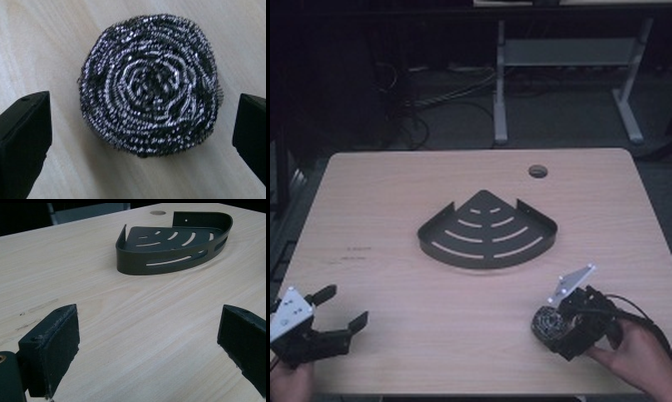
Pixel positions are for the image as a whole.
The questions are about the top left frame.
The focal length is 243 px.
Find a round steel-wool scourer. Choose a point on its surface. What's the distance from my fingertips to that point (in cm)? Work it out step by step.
Where the fingertips would meet: pixel (137, 100), depth: about 11.2 cm
Round steel-wool scourer: pixel (150, 84), depth: about 9.1 cm
Forward = object depth - fingertip depth = 9.1 - 11.2 = -2.1 cm
Right of the fingertips: about 0.3 cm
Down from the fingertips: about -0.8 cm
Straight-line distance = sqrt(forward^2 + right^2 + down^2) = sqrt((-2.1)^2 + 0.3^2 + (-0.8)^2) = 2.3 cm
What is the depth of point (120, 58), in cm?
9.4
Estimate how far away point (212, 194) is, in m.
0.12
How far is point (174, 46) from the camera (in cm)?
9.3
